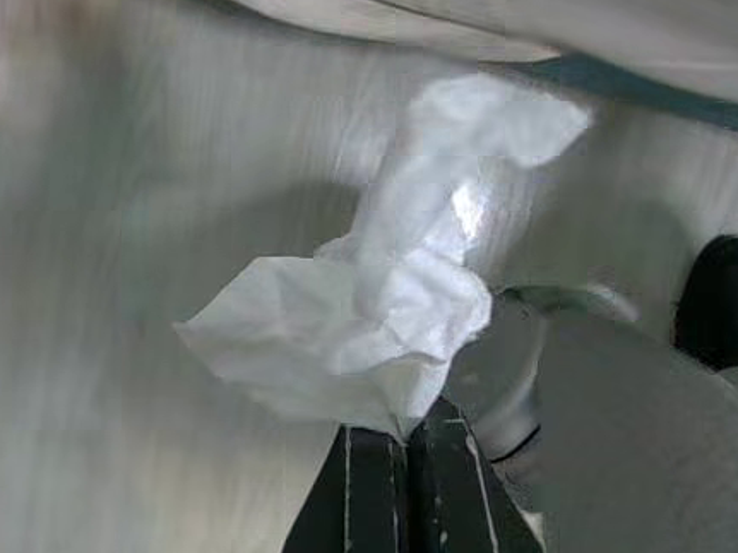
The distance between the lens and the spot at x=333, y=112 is 23.3 inches.
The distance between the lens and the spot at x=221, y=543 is 25.5 inches.
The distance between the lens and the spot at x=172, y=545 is 25.3 inches.
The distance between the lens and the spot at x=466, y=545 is 2.8 inches.
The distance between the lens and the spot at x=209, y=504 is 25.1 inches.
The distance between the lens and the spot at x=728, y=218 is 24.7 inches.
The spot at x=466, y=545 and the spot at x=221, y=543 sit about 25.0 inches from each other.
